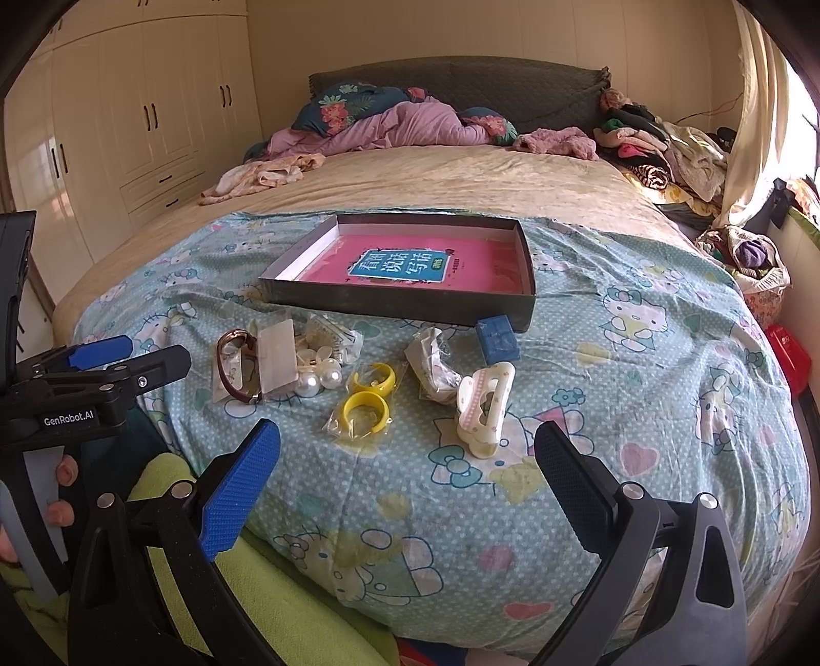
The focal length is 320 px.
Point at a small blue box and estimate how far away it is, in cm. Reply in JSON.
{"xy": [497, 339], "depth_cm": 26.5}
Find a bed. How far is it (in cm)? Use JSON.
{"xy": [410, 184], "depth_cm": 75.4}
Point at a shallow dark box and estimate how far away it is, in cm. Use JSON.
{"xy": [405, 308], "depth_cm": 30.9}
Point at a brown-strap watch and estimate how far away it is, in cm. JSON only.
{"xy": [233, 367], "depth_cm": 27.9}
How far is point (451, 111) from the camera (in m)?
1.327
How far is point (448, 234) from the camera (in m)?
0.473
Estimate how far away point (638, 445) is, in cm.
18.5
